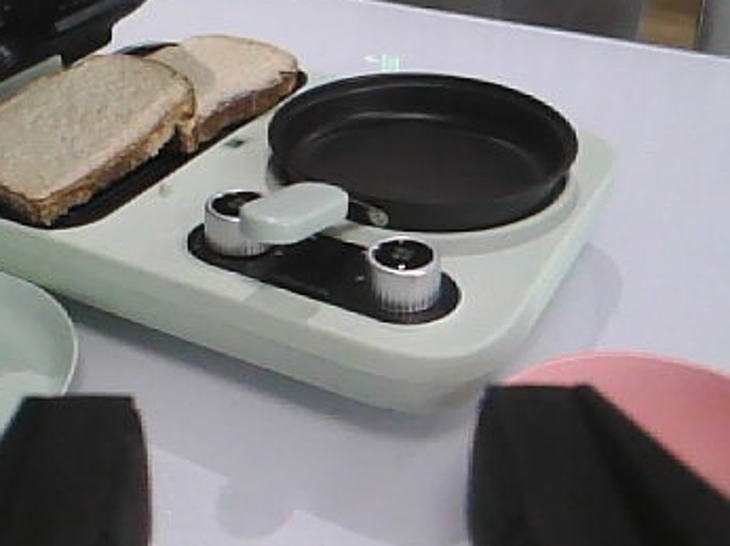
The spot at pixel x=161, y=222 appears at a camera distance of 49.9cm.
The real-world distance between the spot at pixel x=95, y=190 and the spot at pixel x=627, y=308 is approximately 28.2cm.
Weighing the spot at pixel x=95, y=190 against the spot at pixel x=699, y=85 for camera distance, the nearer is the spot at pixel x=95, y=190.
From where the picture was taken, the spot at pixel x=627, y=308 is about 56.0cm away.
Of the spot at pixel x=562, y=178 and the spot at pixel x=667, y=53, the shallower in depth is the spot at pixel x=562, y=178.
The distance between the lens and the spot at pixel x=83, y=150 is 52.1cm.
